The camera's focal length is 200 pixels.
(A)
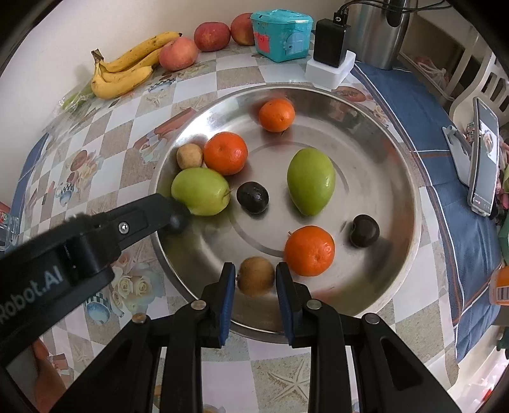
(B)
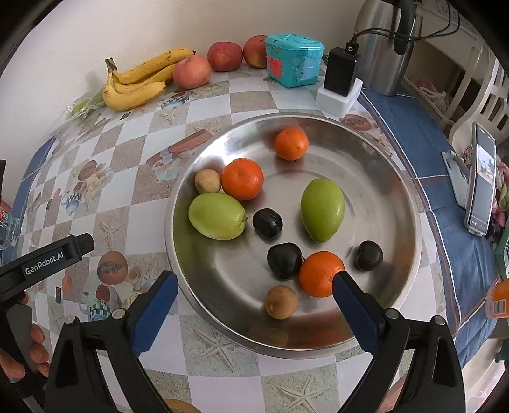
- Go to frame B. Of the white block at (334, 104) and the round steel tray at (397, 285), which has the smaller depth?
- the round steel tray
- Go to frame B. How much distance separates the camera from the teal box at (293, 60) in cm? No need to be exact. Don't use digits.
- twenty-two centimetres
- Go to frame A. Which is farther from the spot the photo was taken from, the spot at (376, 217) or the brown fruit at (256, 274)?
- the spot at (376, 217)
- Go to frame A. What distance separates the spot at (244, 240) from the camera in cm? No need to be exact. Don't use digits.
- sixteen centimetres
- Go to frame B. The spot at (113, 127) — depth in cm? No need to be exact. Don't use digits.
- twenty-seven centimetres
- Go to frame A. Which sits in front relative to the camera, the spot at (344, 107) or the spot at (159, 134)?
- the spot at (344, 107)
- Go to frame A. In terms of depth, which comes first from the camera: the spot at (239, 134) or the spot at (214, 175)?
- the spot at (214, 175)
